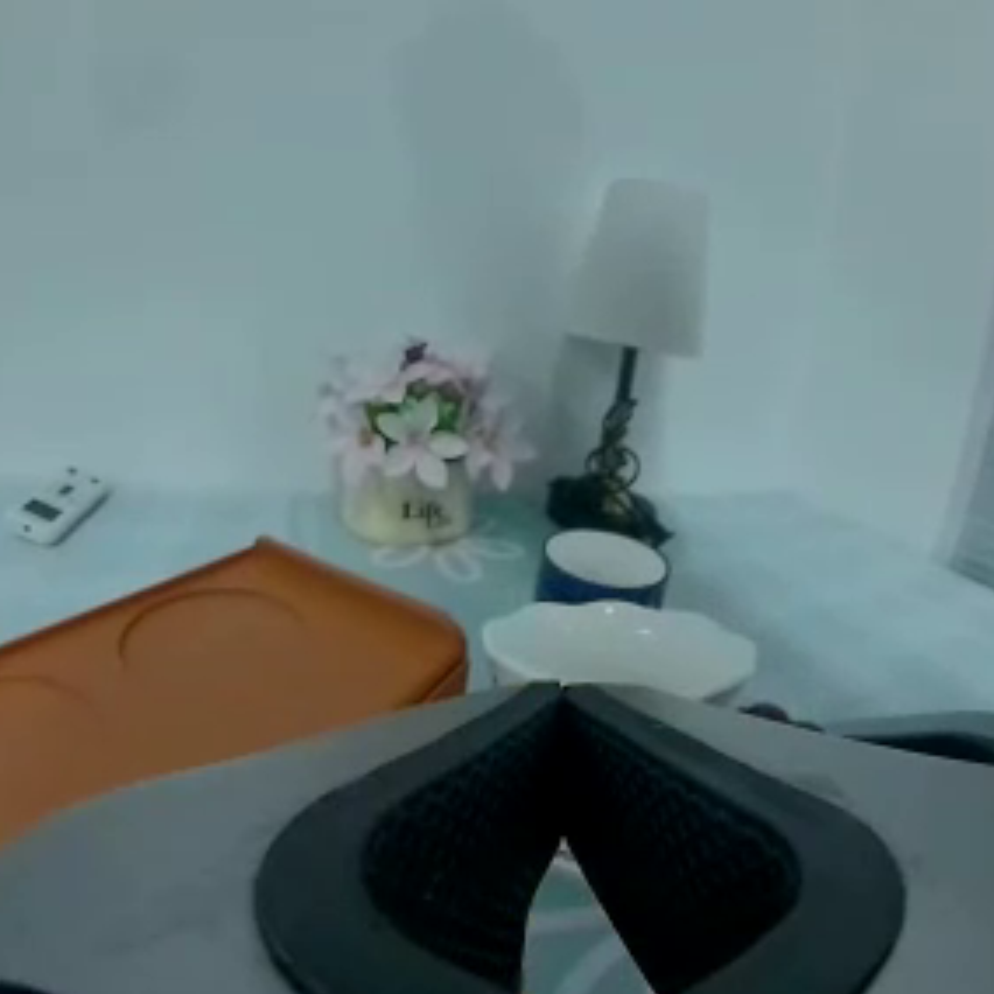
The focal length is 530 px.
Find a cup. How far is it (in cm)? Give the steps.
Position in the image: (586, 565)
Endpoints: (541, 565), (667, 570)
Size in pixels = √((667 − 541)² + (570 − 565)²) = 126 px
Physical size ≈ 7.4 cm
Distance from the camera = focal length × physical size ÷ size in pixels = 530 × 7.4 ÷ 126 = 31.1 cm
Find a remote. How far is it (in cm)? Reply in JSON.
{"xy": [57, 509], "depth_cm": 34.6}
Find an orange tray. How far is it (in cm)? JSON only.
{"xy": [267, 645], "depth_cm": 20.5}
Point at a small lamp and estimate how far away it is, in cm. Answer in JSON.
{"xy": [642, 285], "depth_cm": 51.5}
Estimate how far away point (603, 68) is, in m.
0.549
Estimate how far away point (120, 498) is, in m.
0.430
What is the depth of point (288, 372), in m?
0.503
